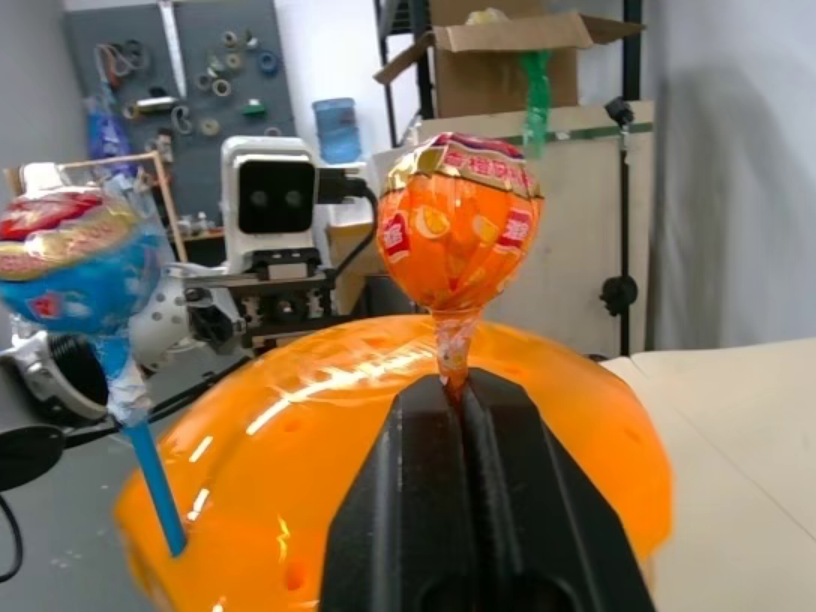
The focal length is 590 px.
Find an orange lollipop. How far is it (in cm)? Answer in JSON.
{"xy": [459, 209], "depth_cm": 8.9}
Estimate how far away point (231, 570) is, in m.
0.12
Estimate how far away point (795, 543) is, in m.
0.38
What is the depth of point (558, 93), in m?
1.01
